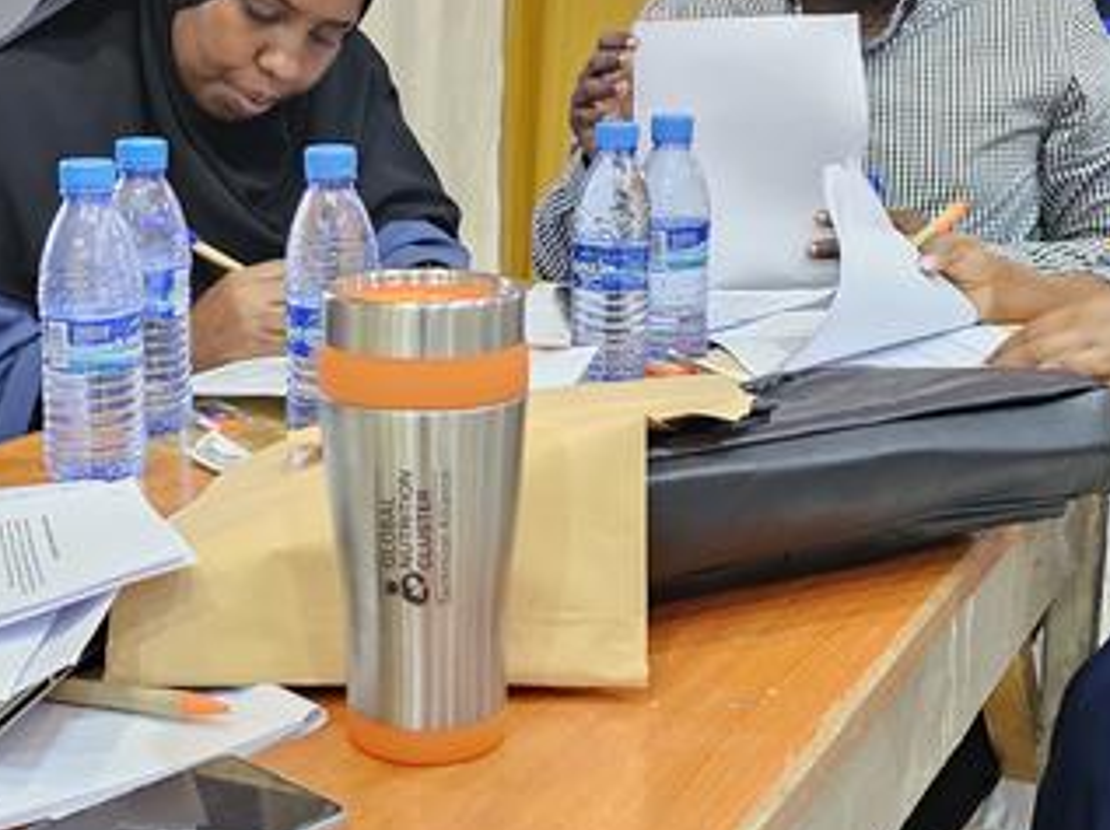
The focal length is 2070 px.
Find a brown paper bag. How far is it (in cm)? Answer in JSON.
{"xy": [299, 565], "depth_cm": 82.0}
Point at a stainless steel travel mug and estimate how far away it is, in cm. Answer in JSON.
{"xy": [425, 502], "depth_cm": 72.1}
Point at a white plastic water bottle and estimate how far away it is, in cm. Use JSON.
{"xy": [89, 330], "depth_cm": 104.4}
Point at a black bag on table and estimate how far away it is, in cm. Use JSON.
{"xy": [866, 471], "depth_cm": 93.2}
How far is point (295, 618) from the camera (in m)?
0.817
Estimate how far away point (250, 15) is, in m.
1.523
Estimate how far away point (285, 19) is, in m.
1.534
